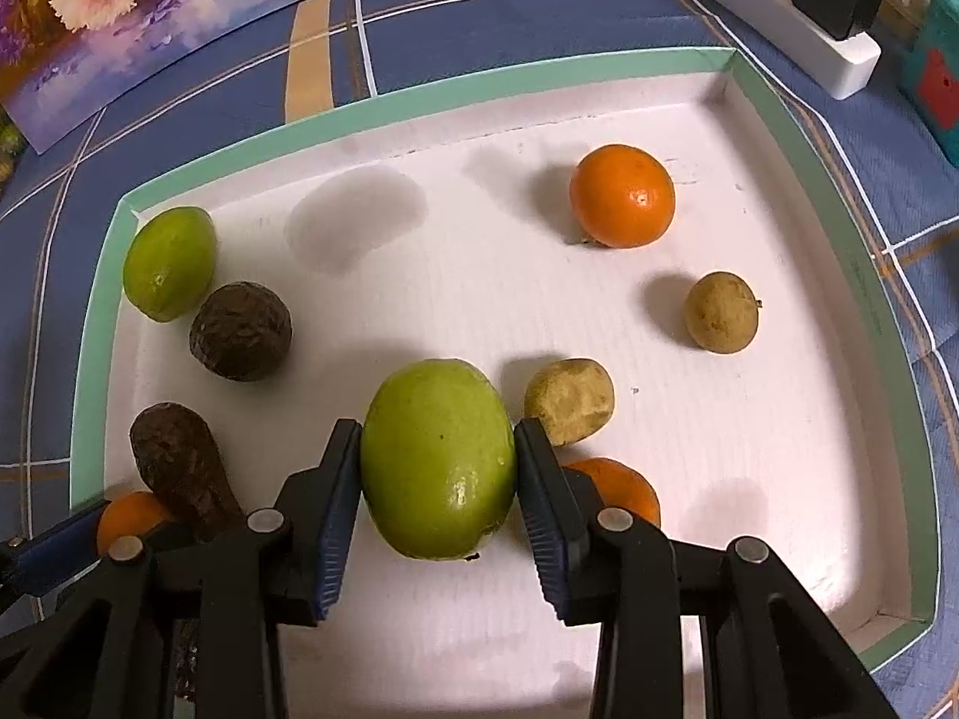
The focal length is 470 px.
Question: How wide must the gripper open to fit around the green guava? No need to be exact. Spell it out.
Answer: thirty-six millimetres

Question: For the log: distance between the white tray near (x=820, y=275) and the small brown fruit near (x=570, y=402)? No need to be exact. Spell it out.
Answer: one hundred eleven millimetres

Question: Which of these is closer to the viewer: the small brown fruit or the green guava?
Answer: the green guava

